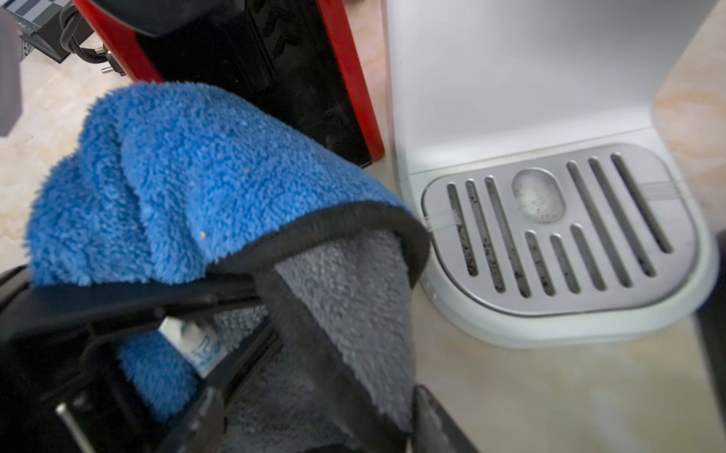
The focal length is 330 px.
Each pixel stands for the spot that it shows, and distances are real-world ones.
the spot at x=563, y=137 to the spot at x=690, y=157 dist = 7 cm
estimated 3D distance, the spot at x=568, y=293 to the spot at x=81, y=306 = 17 cm
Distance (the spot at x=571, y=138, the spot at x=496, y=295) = 9 cm
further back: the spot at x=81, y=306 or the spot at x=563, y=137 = The spot at x=563, y=137
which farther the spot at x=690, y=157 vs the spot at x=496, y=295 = The spot at x=690, y=157
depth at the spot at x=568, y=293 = 15 cm
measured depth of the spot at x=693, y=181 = 19 cm
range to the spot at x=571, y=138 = 18 cm
